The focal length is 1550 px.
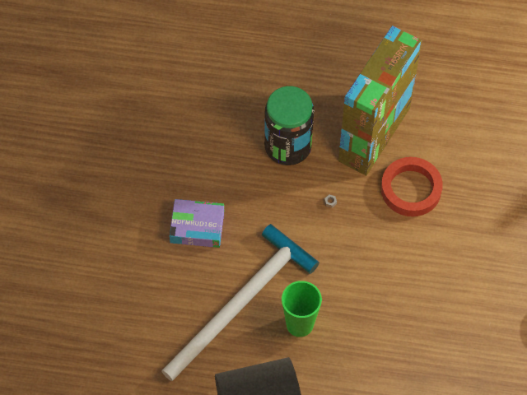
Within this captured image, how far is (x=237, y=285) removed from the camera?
8.752 feet

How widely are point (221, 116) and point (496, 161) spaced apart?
506mm

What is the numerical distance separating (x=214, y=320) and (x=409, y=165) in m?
0.456

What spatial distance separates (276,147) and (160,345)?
405 mm

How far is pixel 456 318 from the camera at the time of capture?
264.3 cm

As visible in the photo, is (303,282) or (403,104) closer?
(303,282)

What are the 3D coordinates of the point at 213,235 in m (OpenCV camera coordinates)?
(-0.086, 0.066, 2.679)

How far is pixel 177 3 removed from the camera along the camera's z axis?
2936mm

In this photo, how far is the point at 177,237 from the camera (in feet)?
8.793

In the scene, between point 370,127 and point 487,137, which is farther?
point 487,137

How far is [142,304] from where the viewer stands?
265.1cm

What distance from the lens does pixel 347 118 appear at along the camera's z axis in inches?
103.83

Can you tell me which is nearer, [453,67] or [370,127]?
[370,127]

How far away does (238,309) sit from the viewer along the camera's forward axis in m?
2.626

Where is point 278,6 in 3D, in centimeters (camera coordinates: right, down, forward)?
(2.9, -36.2, 293.4)

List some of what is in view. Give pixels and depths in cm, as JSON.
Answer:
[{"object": "hammer", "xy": [244, 296], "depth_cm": 263.1}]

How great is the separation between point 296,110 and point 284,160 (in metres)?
0.130

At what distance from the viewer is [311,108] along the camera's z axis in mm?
2663
